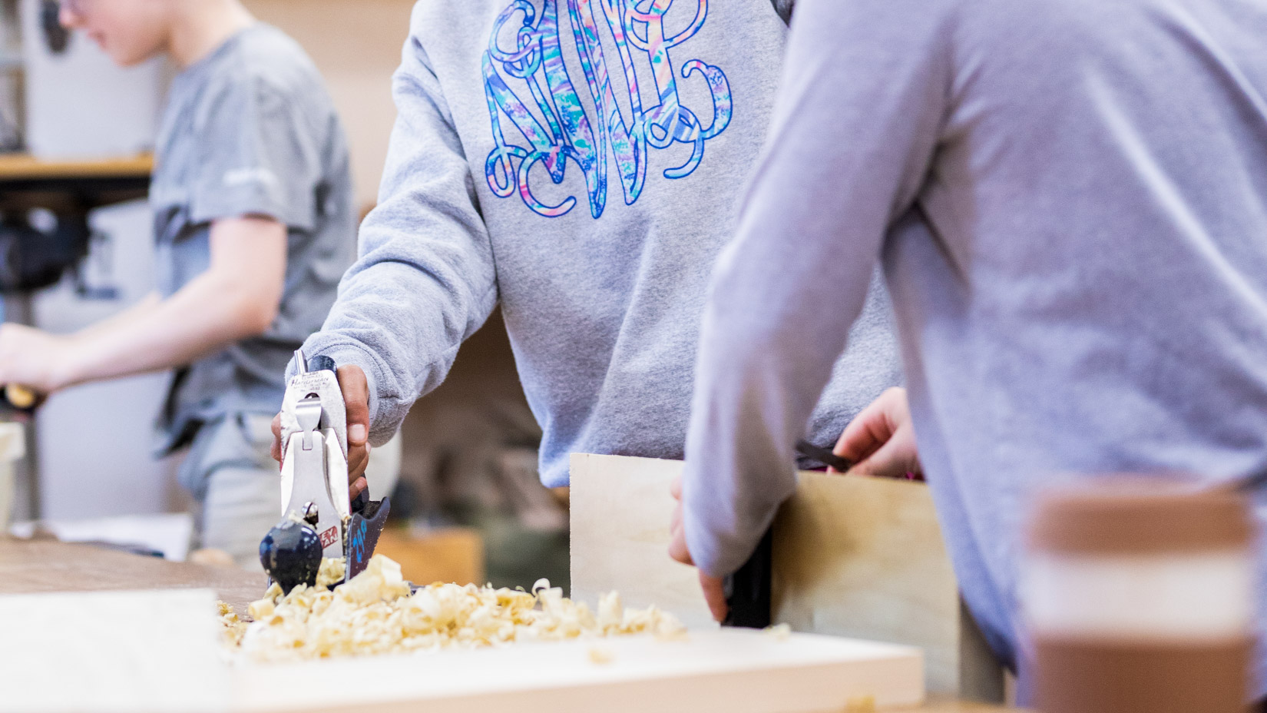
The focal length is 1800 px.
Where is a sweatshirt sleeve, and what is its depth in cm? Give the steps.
Position in the image: (412, 259)
Opposite edges: (389, 438), (416, 15)
Size in the image = √((416 - 389)² + (438 - 15)²) = 424 px
Real size ≈ 33.5 cm
Depth = focal length · real size / size in the image = 1800 · 33.5 / 424 = 142.2 cm
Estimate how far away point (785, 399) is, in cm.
97.8
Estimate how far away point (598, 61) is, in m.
1.453
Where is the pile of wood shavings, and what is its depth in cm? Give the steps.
Position in the image: (426, 617)
Opposite edges: (224, 621), (673, 617)
Size in the image = √((673 - 224)² + (621 - 617)²) = 449 px
Real size ≈ 27.7 cm
Depth = focal length · real size / size in the image = 1800 · 27.7 / 449 = 111.0 cm
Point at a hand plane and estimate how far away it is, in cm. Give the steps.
Position in the image: (318, 486)
Opposite edges: (315, 356), (315, 580)
Size in the image = 580 - 356 = 224 px
Real size ≈ 15.6 cm
Depth = focal length · real size / size in the image = 1800 · 15.6 / 224 = 125.4 cm
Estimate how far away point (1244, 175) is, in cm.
96.8
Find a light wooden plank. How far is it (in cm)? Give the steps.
Position in the image: (815, 561)
Opposite edges: (571, 508), (970, 621)
Size in the image = √((970 - 571)² + (621 - 508)²) = 415 px
Real size ≈ 25.3 cm
Depth = focal length · real size / size in the image = 1800 · 25.3 / 415 = 109.7 cm
